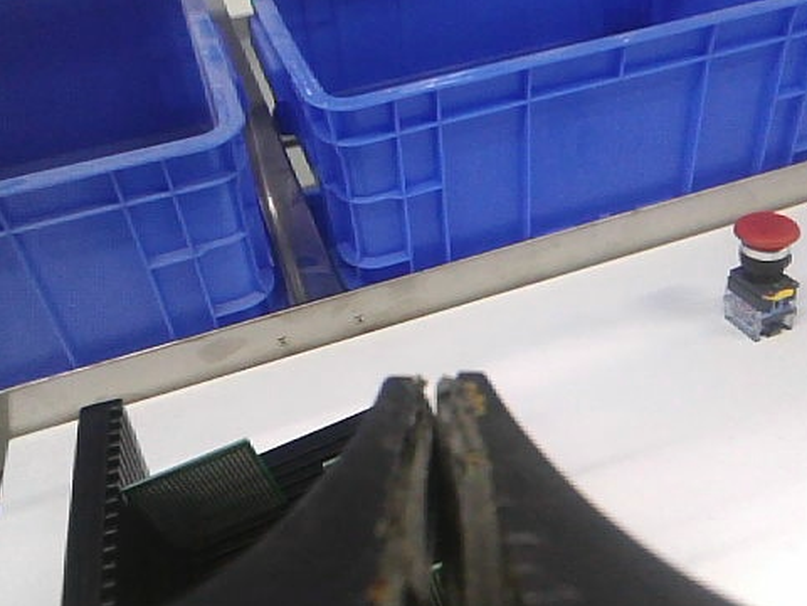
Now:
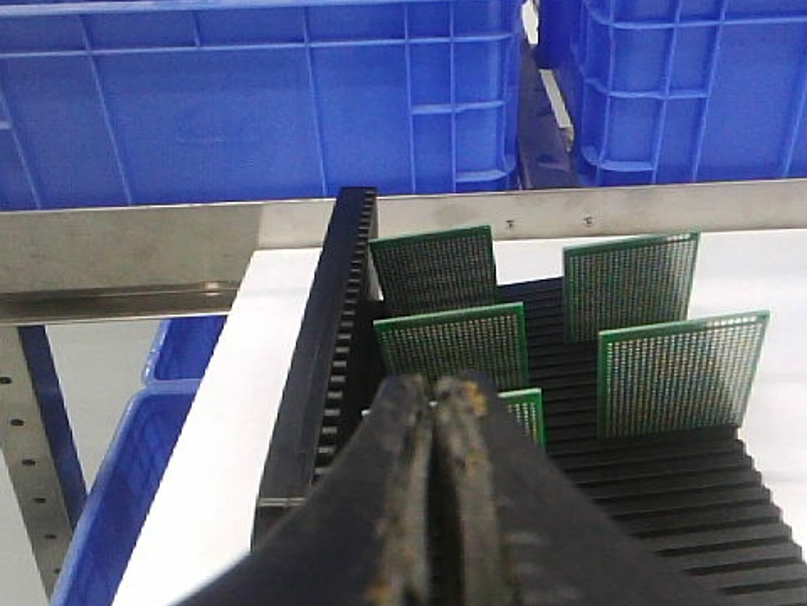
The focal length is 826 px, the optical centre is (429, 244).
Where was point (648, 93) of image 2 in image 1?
[387, 194]
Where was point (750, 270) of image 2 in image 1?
[515, 338]
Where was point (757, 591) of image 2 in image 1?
out of view
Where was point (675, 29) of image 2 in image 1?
[397, 137]
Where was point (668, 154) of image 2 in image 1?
[420, 237]
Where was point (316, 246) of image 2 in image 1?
[79, 415]
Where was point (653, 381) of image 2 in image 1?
hidden
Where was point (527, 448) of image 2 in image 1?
on the gripper
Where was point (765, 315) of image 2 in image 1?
hidden
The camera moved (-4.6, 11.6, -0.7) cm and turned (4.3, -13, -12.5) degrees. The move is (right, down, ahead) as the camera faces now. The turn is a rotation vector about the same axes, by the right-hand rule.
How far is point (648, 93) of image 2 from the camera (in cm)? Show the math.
Same point in image 1: (387, 194)
Lens distortion: small
With the camera's turn undone = (387, 194) rotated by (-4.3, 13, 12.5) degrees = (580, 268)
Parallax in y = 268 − 93 = 175 px
Pixels from centre = 268 − 244 = 24 px
Depth = (focal length × move down − pixels from centre × move ahead) ÷ parallax = (826 × 11.6 − 24 × (-0.7)) ÷ 175 = (9581.6 − (-16.8)) ÷ 175 = 9598.4 ÷ 175 = 54.8 cm
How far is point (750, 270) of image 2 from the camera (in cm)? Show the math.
Same point in image 1: (515, 338)
Lens distortion: small
With the camera's turn undone = (515, 338) rotated by (-4.3, 13, 12.5) degrees = (682, 446)
Parallax in y = 446 − 270 = 176 px
Pixels from centre = 446 − 244 = 202 px
Depth = (focal length × move down − pixels from centre × move ahead) ÷ parallax = (826 × 11.6 − 202 × (-0.7)) ÷ 176 = (9581.6 − (-141.4)) ÷ 176 = 9723 ÷ 176 = 55.2 cm
